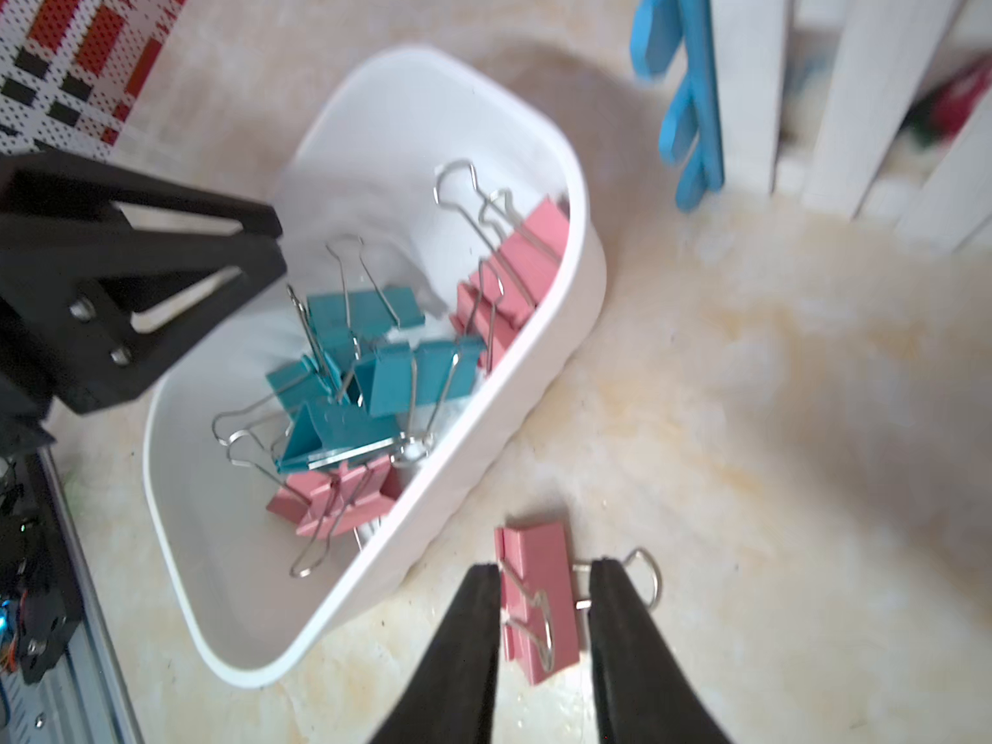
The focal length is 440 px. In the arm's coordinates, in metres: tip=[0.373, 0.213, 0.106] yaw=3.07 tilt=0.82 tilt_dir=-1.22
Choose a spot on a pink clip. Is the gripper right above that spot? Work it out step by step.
Pink clip: at (532, 555)
Where the gripper would land: (633, 542)
Gap right in the image ≈ -0.036 m
Gap up in the image ≈ -0.004 m
Image right, in the arm's axes = (cos(yaw), sin(yaw)) = (cos(3.07), sin(3.07)) = (-0.997, 0.072)
Image up, in the arm's axes = (-sin(yaw), cos(yaw)) = (-0.072, -0.997)
Move = gap right * image right + gap up * image up = -0.036 * (-0.997, 0.072) + (-0.004) * (-0.072, -0.997) = (0.036, 0.001) m
Target = tip + move = (0.373, 0.213) + (0.036, 0.001) = (0.409, 0.214) m
Length of the move = sqrt(0.036^2 + 0.001^2) = 0.036 m
Lined up (within 0.02 m)? 0.036 >= 0.02, so no
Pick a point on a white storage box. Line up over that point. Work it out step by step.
White storage box: at (415, 112)
Where the gripper would land: (633, 542)
Gap right in the image ≈ -0.090 m
Gap up in the image ≈ 0.189 m
Image right, in the arm's axes = (cos(yaw), sin(yaw)) = (cos(3.07), sin(3.07)) = (-0.997, 0.072)
Image up, in the arm's axes = (-sin(yaw), cos(yaw)) = (-0.072, -0.997)
Move = gap right * image right + gap up * image up = -0.090 * (-0.997, 0.072) + 0.189 * (-0.072, -0.997) = (0.076, -0.195) m
Target = tip + move = (0.373, 0.213) + (0.076, -0.195) = (0.449, 0.018) m
Length of the move = sqrt(0.076^2 + (-0.195)^2) = 0.209 m
Lined up to begin with (within 0.02 m)? 0.209 >= 0.02, so no
